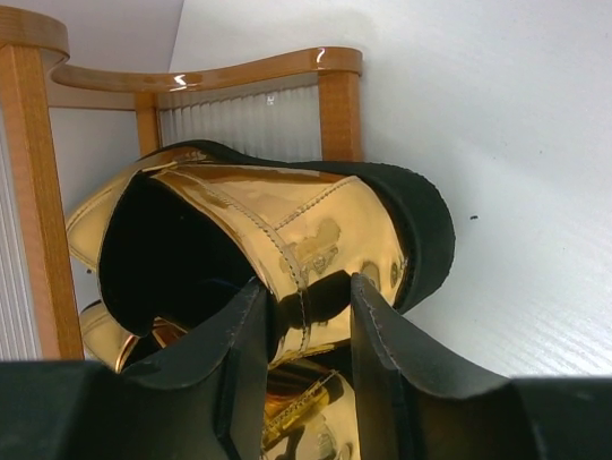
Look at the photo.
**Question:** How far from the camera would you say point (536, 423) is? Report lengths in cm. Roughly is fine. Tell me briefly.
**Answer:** It's about 3 centimeters away.

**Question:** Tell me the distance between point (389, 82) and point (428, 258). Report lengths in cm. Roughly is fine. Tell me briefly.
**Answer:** Around 10 centimeters, point to point.

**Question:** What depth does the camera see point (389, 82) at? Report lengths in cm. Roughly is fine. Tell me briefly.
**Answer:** 23 centimeters, roughly.

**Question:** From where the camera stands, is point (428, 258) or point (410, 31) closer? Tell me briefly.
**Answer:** Point (428, 258).

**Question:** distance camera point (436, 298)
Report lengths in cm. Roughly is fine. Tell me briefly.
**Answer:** I'd estimate 23 centimeters.

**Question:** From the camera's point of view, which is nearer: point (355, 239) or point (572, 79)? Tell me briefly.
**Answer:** Point (355, 239), by the look of it.

